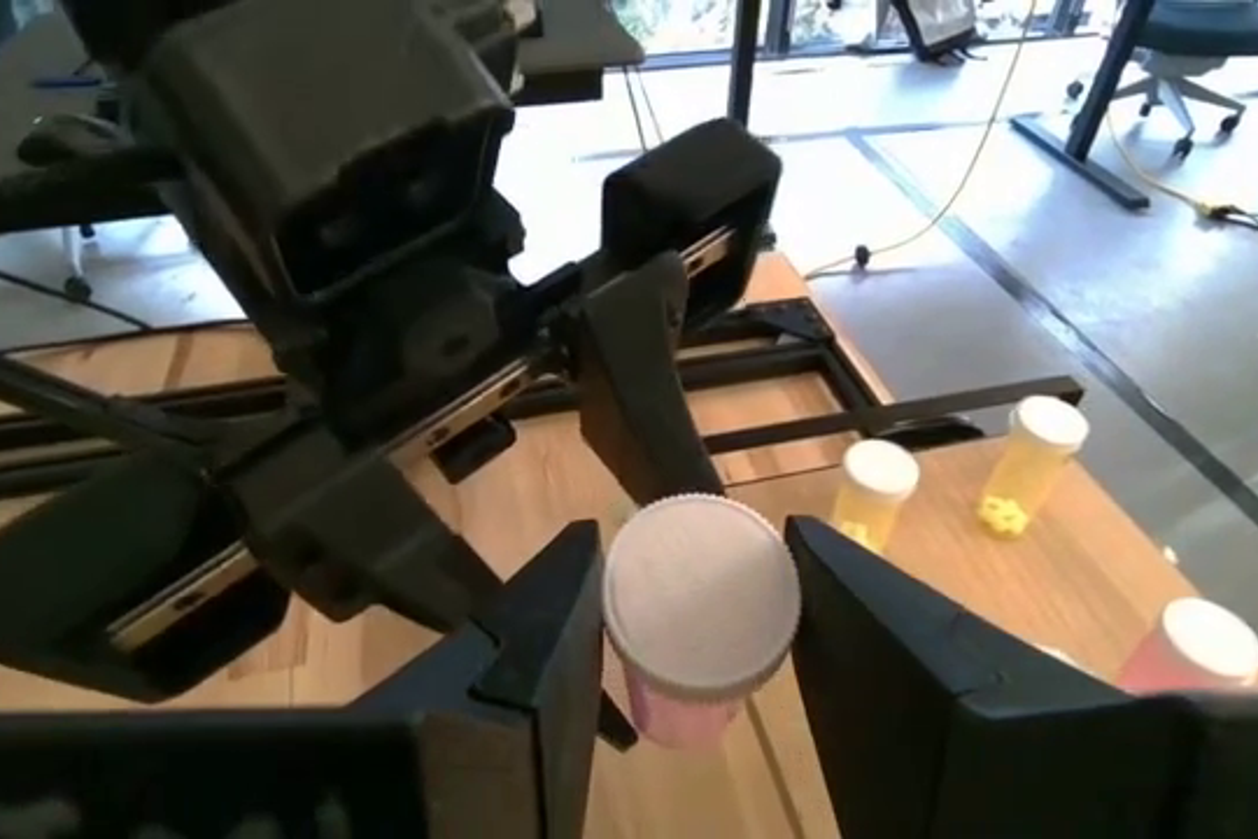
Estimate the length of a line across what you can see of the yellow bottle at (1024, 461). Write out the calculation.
Physical span ≈ 6.3 cm
Opposite edges: (983, 523), (1064, 403)
Span in pixels = √((1064 - 983)² + (523 - 403)²) = 145 px
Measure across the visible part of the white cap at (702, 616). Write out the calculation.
Physical span ≈ 2.6 cm
Opposite edges: (702, 495), (702, 700)
Span in pixels = 700 - 495 = 205 px
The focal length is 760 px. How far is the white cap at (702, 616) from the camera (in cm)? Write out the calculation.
Distance = focal length · physical span / span in pixels = 760 · 2.6 / 205 = 9.6 cm
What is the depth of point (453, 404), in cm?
16.4
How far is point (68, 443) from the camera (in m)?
0.54
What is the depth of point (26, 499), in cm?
52.3
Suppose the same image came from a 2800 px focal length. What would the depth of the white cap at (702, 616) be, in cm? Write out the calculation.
Distance = focal length · physical span / span in pixels = 2800 · 2.6 / 205 = 35.5 cm
